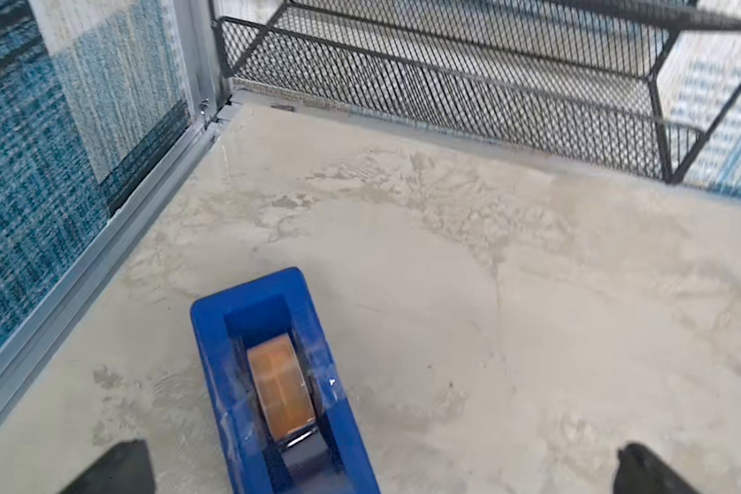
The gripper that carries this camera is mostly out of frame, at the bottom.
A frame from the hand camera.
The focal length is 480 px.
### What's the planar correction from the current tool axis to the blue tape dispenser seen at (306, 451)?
left 30 millimetres / down 99 millimetres

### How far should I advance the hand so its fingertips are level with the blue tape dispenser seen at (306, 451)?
80 millimetres

